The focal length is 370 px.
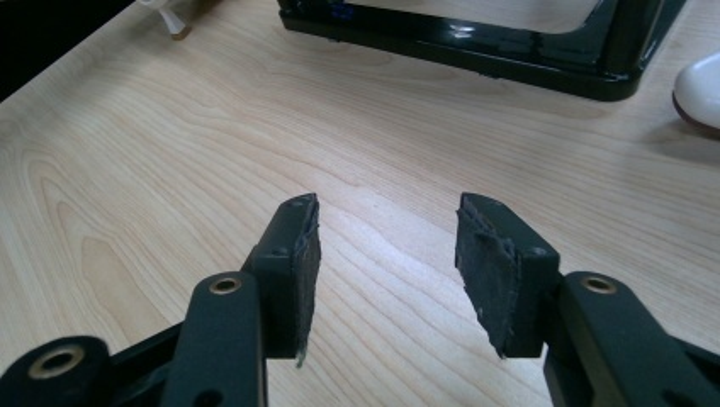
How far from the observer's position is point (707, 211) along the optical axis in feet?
0.467

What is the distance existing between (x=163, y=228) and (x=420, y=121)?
17.1 cm

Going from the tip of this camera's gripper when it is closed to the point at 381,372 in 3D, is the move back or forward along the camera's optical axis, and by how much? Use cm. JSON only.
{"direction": "forward", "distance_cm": 3.5}

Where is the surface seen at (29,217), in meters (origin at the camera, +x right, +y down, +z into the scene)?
(-0.254, 0.011, 0.283)

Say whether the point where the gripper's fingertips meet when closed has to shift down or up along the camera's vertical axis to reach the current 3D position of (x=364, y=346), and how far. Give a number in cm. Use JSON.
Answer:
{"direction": "down", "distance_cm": 5.2}

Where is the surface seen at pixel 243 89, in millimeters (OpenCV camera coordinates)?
(-90, -90, 288)

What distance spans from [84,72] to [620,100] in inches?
19.53

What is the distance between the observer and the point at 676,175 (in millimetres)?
153

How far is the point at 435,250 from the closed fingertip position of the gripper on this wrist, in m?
0.063

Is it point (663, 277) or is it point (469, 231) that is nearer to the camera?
point (469, 231)

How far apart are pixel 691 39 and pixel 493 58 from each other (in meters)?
0.096

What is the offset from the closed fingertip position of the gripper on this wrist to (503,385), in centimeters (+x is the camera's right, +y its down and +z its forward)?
(4.3, 5.7, 2.0)

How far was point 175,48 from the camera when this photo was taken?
14.36 inches

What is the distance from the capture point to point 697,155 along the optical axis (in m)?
0.155

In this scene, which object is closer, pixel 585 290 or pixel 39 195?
pixel 585 290

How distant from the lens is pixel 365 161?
0.209 m

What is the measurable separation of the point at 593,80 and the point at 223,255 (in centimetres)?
21.1

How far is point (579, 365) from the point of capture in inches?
2.50

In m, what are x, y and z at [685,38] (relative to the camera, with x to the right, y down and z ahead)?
(0.169, -0.086, 0.189)

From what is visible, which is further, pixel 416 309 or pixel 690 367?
pixel 416 309

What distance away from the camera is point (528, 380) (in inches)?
5.15

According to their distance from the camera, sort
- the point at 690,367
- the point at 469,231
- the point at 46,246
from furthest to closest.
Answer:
the point at 46,246, the point at 469,231, the point at 690,367

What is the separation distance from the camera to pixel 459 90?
21.6cm

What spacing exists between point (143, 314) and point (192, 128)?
0.473 feet

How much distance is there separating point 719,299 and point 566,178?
67 mm

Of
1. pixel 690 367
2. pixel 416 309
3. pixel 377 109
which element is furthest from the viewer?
pixel 377 109

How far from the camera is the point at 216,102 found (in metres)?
0.288
